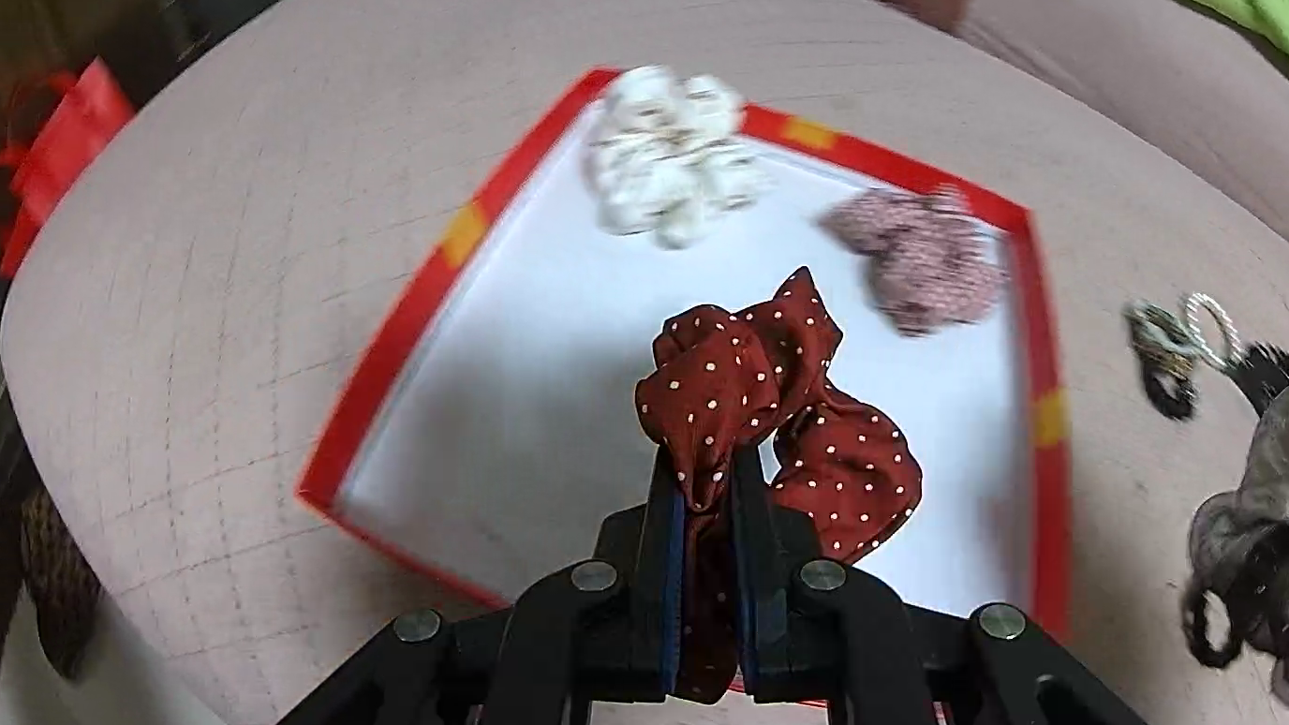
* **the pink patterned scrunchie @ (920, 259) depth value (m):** 0.244
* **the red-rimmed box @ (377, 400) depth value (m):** 0.186
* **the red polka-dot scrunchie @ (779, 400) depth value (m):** 0.128
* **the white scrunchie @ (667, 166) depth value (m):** 0.244
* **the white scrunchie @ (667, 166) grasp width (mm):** 75
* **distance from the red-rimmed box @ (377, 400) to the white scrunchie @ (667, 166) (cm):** 15.3
